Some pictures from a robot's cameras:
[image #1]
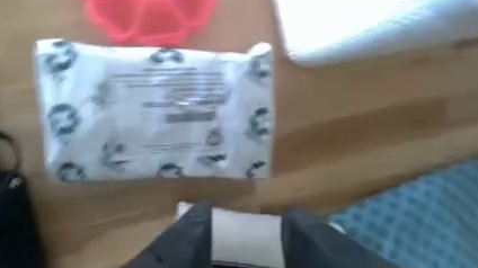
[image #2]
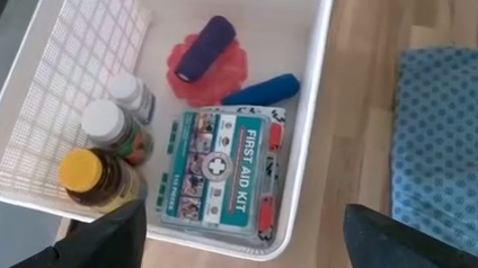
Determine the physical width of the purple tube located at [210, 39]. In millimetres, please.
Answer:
My estimate is 39 millimetres.
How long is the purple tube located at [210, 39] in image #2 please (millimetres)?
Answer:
107 millimetres.
